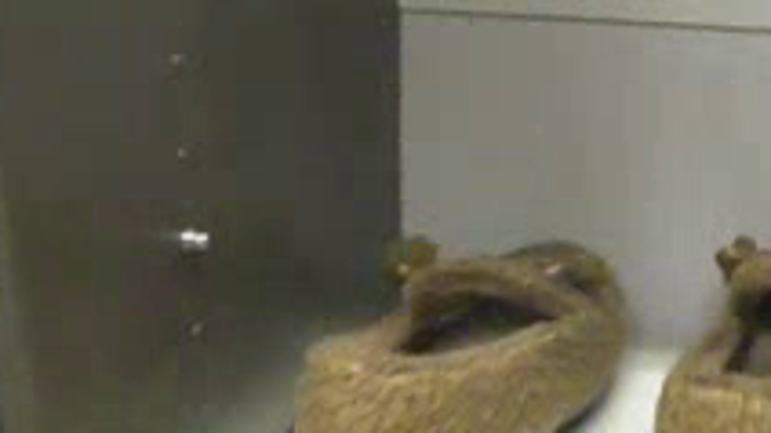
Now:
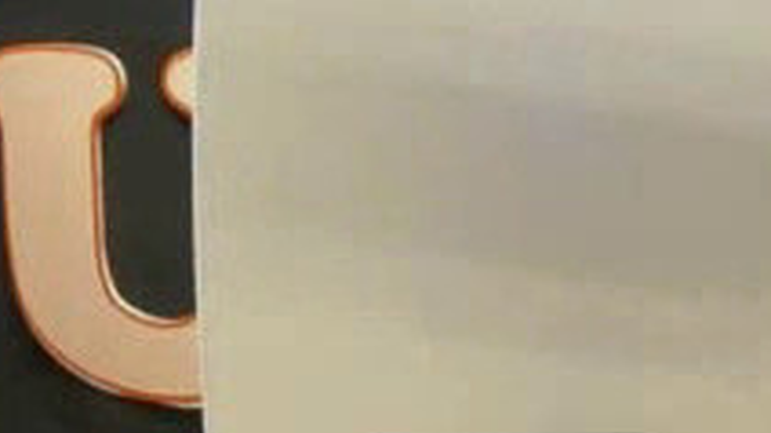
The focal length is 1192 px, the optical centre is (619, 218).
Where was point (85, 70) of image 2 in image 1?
out of view
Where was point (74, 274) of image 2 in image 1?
hidden
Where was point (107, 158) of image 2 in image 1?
out of view
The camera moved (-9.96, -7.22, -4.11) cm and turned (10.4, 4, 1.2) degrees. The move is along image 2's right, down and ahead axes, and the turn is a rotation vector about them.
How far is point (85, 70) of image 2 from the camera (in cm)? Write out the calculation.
In image 1: out of view, so can't triangulate
Depth by eye ~ 78.2 cm
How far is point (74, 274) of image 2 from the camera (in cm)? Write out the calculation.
In image 1: hidden, so can't triangulate
Depth by eye ~ 79.2 cm
